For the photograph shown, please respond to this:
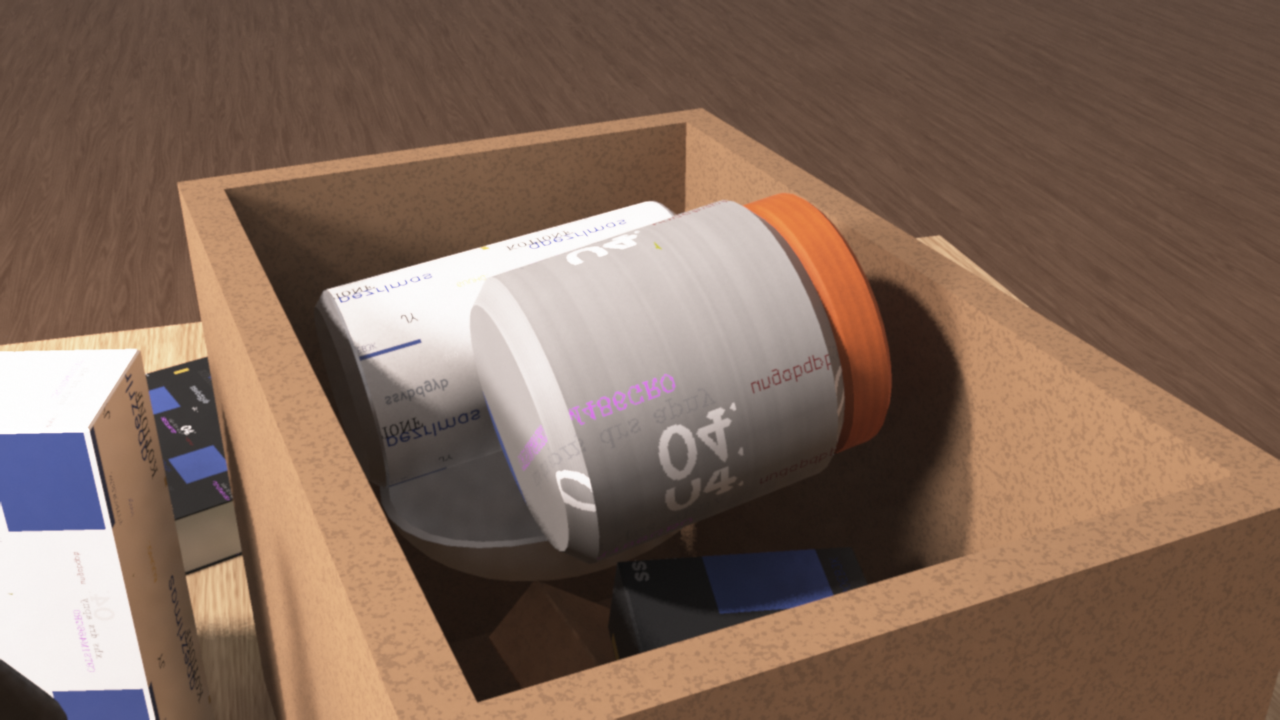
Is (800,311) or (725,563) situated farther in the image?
(725,563)

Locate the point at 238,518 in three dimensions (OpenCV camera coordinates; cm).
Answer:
(-15.2, 6.0, 50.6)

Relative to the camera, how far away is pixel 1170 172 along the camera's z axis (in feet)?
9.620

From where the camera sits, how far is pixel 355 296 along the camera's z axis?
411 millimetres

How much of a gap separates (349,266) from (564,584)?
0.604 feet

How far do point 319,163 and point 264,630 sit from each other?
0.173m

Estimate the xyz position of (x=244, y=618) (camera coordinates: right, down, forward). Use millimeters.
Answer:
(-176, 115, 594)

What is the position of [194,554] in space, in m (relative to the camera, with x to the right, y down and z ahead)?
(-0.207, 0.091, 0.621)

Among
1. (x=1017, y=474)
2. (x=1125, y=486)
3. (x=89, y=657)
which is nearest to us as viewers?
(x=1125, y=486)

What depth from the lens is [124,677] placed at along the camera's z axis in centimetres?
44.4

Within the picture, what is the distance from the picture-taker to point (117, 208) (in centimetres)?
276.0

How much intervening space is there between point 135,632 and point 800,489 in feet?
0.761

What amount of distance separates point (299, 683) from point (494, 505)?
4.08 inches

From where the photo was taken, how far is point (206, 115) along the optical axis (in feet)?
10.879

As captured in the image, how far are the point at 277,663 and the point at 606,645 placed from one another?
0.130 m

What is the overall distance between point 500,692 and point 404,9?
4022 mm

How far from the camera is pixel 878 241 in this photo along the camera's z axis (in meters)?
0.407

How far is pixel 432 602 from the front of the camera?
56.0cm

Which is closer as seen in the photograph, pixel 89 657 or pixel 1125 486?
pixel 1125 486

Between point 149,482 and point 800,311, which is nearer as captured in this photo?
point 800,311

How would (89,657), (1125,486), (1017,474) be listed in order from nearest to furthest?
(1125,486) → (1017,474) → (89,657)

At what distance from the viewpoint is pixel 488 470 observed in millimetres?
489

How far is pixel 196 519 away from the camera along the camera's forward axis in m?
0.615
